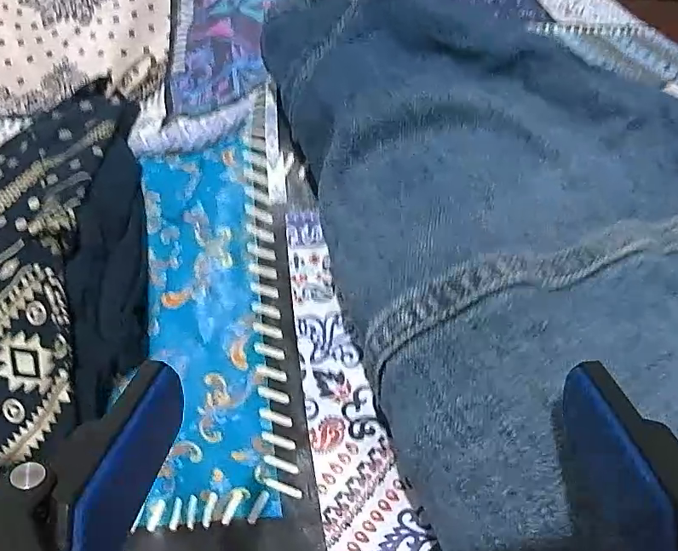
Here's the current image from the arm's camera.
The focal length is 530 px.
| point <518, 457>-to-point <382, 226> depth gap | 6 centimeters |
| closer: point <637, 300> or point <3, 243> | Point <637, 300> |
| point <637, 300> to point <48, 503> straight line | 17 centimeters |
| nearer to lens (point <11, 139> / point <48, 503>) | Point <48, 503> |
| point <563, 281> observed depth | 15 centimeters |
